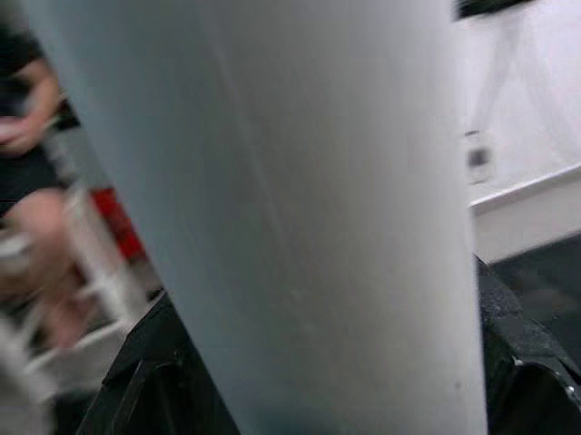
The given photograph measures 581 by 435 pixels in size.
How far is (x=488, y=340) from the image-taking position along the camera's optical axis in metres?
0.063

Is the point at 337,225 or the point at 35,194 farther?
the point at 35,194

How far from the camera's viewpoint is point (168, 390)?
6.5 centimetres

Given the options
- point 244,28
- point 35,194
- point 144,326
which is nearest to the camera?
point 244,28

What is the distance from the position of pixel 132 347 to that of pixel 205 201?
3.6 centimetres

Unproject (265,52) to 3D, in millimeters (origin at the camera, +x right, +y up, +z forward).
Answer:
(-3, 19, 43)

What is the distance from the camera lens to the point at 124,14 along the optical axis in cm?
4.3

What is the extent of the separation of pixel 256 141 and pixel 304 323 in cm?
2.6

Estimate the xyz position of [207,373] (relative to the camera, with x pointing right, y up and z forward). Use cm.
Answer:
(-1.5, -3.0, 6.7)

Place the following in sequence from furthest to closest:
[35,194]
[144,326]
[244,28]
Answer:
[35,194] → [144,326] → [244,28]

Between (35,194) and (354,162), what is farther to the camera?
(35,194)

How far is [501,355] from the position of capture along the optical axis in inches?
2.41

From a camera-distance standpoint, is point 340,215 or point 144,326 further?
point 144,326

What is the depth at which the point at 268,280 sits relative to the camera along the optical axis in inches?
1.94

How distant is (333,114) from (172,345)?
0.050m

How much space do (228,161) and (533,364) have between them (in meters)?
0.055

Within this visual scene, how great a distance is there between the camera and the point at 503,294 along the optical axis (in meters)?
0.064

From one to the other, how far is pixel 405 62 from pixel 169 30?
0.029 m

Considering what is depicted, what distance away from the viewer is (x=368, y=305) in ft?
0.164

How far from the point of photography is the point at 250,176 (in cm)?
4.5

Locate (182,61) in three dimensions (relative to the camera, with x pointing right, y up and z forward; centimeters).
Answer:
(-1.3, 1.8, 4.4)

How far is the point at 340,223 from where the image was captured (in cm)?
4.6
